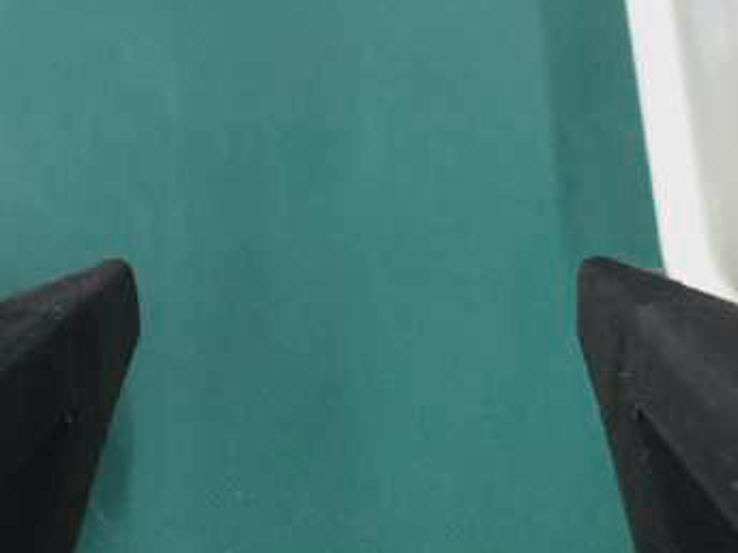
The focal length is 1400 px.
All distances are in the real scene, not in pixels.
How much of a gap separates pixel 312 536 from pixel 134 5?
145 millimetres

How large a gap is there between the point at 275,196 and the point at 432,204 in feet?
0.123

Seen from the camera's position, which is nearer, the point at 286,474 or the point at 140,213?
the point at 286,474

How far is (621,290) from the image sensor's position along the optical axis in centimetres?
14.1

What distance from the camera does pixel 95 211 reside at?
327 millimetres

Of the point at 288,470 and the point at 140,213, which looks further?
the point at 140,213

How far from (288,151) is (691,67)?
0.104 m

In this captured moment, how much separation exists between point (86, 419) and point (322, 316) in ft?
0.564

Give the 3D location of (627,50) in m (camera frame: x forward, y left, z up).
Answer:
(0.354, -0.066, 0.058)

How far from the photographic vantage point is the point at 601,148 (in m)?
0.342

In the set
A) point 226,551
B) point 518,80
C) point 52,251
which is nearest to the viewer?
point 226,551

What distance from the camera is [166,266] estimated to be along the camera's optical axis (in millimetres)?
322

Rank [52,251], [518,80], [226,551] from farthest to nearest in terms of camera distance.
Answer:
[518,80]
[52,251]
[226,551]

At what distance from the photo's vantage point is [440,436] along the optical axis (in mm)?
308

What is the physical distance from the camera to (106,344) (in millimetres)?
152

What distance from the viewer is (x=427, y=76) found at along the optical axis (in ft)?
1.144

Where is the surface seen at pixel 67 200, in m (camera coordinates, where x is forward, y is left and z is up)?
(0.328, 0.071, 0.018)

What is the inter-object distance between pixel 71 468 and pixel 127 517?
0.159 m

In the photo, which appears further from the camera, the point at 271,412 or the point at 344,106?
the point at 344,106

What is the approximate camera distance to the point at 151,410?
30.6 centimetres

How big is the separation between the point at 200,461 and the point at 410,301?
0.199ft

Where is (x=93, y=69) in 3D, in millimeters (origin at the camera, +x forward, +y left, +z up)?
(344, 68, 51)

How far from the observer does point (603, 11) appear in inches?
14.15
